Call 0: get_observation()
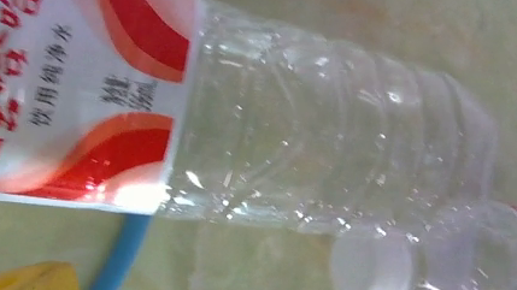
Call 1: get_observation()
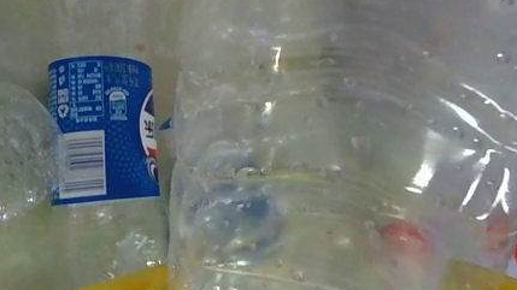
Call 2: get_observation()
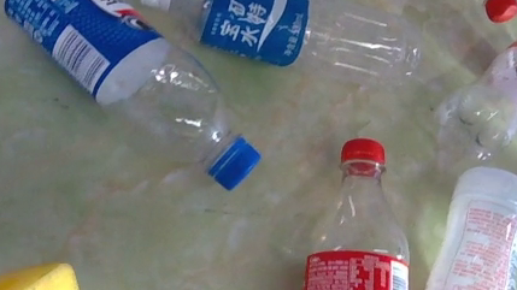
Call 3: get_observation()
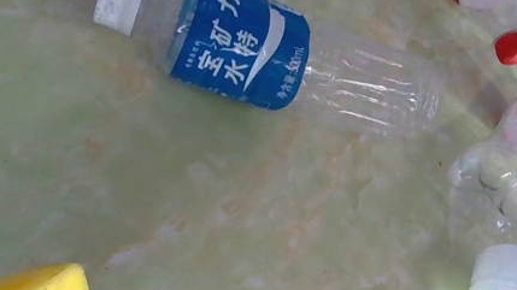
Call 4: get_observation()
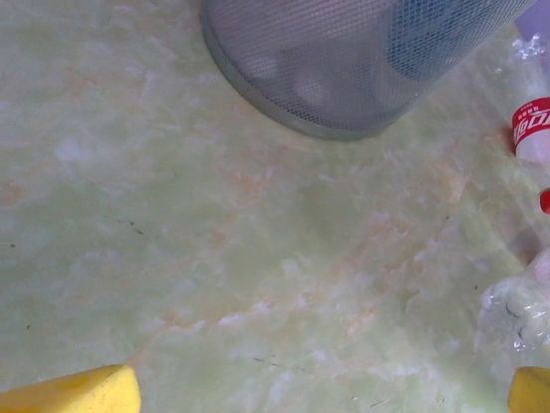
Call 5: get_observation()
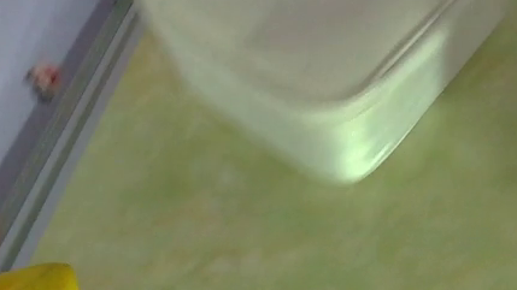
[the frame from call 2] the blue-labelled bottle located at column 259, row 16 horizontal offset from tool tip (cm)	left 3.8
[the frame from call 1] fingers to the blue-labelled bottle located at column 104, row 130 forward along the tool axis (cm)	13.6
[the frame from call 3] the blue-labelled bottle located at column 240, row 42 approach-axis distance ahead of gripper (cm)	16.7
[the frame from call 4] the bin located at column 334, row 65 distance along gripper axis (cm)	24.1
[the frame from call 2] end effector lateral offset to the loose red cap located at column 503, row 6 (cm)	right 18.6
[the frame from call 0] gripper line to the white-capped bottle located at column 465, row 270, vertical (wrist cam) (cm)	down 8.0
